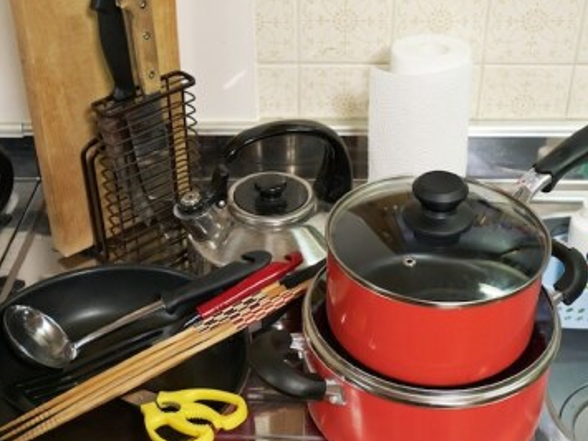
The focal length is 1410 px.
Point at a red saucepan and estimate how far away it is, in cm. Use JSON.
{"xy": [413, 410], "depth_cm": 115.5}
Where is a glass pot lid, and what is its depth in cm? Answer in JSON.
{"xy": [438, 239], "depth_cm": 115.6}
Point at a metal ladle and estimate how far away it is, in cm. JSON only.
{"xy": [176, 300], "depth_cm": 126.4}
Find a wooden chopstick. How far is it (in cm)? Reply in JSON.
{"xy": [143, 367], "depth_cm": 123.8}
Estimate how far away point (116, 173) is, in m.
1.401
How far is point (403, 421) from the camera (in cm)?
116.7
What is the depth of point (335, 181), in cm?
144.4
